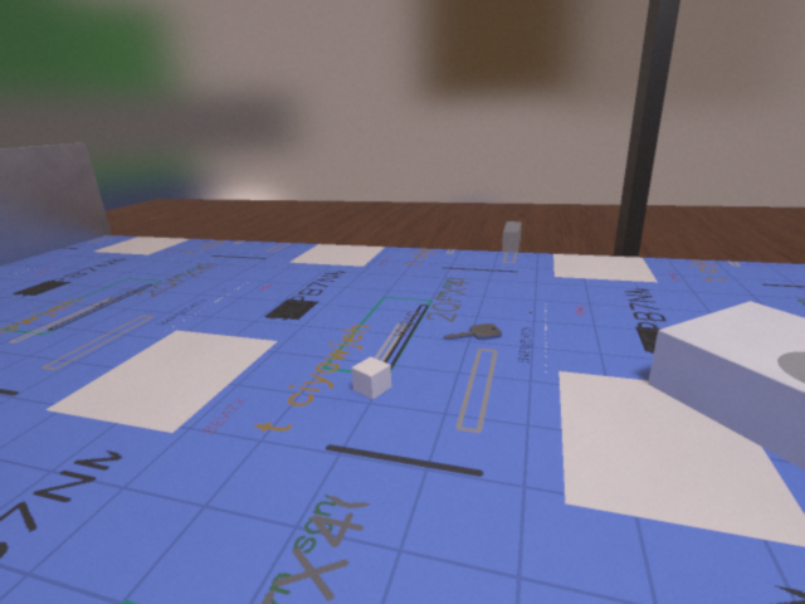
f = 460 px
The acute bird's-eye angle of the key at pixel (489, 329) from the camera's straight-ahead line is 77 deg.
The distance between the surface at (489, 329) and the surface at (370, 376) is 13 centimeters.
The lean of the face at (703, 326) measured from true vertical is 90 deg.
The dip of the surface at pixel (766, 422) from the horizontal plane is 90 deg.
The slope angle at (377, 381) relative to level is 90 deg.
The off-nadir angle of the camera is 68 deg.
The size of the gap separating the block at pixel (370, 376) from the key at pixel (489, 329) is 8 centimeters.
